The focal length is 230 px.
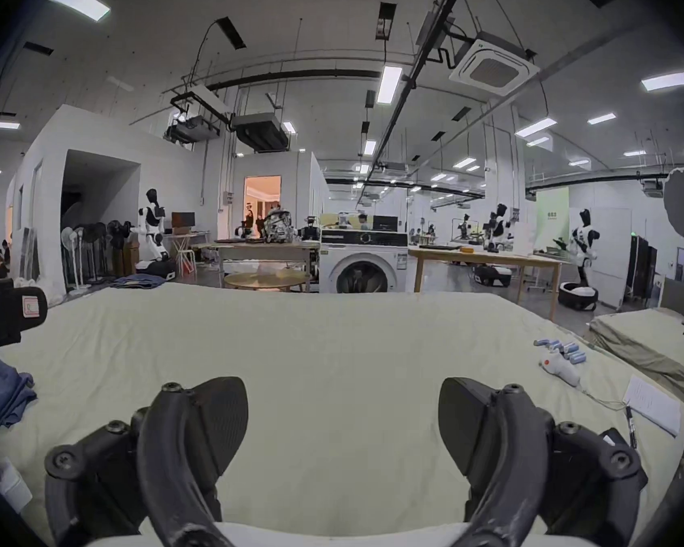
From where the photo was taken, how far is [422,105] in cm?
596.2

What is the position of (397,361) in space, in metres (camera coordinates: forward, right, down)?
(0.486, 0.126, 0.199)

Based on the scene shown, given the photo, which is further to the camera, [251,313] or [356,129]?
[356,129]

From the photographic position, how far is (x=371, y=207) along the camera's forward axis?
8.115m

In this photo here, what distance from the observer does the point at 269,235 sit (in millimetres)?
1686

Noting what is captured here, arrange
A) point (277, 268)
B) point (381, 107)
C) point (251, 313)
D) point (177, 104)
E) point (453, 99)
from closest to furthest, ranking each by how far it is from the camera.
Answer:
point (251, 313)
point (277, 268)
point (177, 104)
point (453, 99)
point (381, 107)

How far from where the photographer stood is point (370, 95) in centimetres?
580.2

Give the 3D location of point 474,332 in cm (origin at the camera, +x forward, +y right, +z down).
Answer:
(61.4, 40.2, 18.0)

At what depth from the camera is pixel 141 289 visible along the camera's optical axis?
2.666 ft

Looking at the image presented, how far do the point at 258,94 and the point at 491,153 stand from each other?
23.774 feet

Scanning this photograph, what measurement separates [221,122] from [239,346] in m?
6.925

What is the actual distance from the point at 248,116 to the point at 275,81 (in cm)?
181.1

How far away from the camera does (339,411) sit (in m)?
0.335

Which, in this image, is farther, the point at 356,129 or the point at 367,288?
the point at 356,129

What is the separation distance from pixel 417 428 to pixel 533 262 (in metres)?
1.953

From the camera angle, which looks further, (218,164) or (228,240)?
(218,164)

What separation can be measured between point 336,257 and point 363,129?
8.328 metres

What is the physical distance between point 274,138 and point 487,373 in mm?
6269

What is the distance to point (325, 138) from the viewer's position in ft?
26.276

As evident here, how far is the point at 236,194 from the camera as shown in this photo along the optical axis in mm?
6129

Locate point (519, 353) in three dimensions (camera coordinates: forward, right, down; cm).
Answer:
(46.8, 47.2, 21.2)

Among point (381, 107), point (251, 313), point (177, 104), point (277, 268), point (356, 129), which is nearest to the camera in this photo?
point (251, 313)

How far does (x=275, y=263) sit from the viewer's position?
220.7 centimetres
